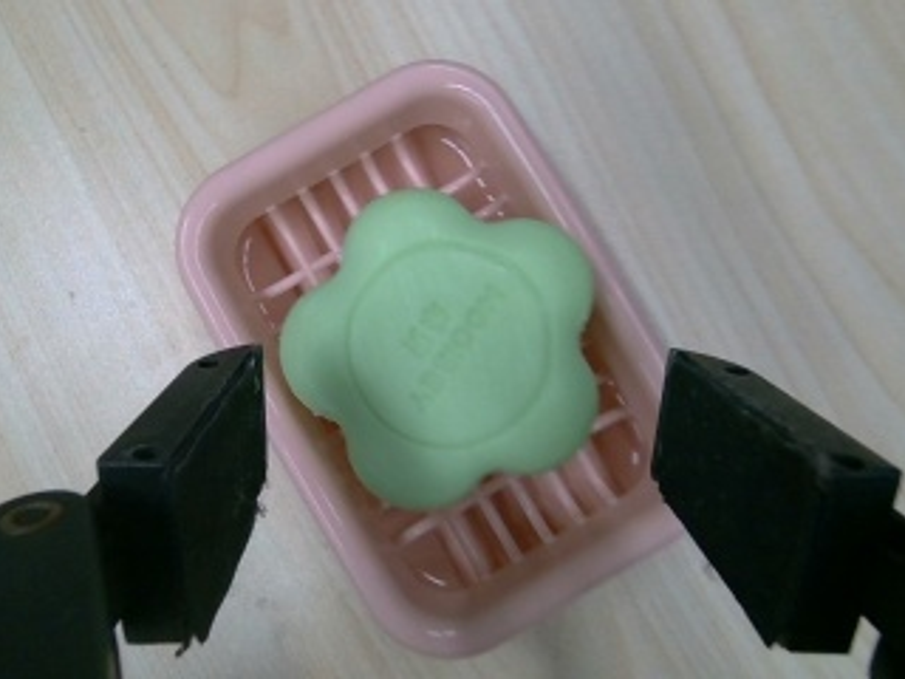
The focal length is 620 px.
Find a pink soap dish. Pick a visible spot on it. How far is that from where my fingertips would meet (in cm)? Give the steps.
Where the fingertips would meet: at (449, 374), depth ≈ 11.2 cm
Pink soap dish: at (465, 570), depth ≈ 15.0 cm
Forward = object depth - fingertip depth = 15.0 - 11.2 = 3.8 cm
Right of the fingertips ≈ 0.7 cm
Down from the fingertips ≈ 5.0 cm
Straight-line distance = √(forward² + right² + down²) = √(3.8² + 0.7² + 5.0²) = 6.3 cm
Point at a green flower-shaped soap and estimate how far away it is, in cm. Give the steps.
Position in the image: (434, 357)
Edge pixels: (428, 189), (447, 503)
Apparent span = √((447 - 428)² + (503 - 189)²) = 315 px
True span ≈ 6.2 cm
Distance = focal length × true span / apparent span = 620 × 6.2 / 315 = 12.2 cm
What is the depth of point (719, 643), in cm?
16.7
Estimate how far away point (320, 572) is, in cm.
16.8
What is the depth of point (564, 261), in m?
0.123
